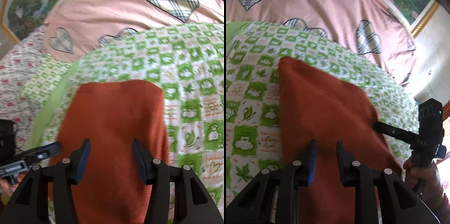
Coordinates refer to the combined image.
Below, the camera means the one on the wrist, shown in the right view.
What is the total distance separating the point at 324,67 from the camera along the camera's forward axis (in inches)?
11.66

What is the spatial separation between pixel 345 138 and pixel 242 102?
18.3cm

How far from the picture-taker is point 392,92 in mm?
514

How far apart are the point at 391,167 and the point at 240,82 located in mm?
360

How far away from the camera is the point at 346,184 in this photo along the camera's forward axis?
0.212ft

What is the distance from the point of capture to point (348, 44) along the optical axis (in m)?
0.44

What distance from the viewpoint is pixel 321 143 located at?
136 millimetres

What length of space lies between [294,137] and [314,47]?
319 millimetres

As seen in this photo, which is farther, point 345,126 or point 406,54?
point 406,54

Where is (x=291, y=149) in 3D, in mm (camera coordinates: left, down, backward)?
(54, 45, -112)

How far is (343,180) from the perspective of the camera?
0.07m

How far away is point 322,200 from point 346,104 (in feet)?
0.57

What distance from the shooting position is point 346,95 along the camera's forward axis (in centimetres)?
23.3

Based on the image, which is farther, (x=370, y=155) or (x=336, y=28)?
(x=336, y=28)

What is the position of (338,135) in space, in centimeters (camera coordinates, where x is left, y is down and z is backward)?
(-0.1, 3.5, -15.9)

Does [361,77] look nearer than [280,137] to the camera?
No

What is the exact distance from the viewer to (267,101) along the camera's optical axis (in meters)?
0.15
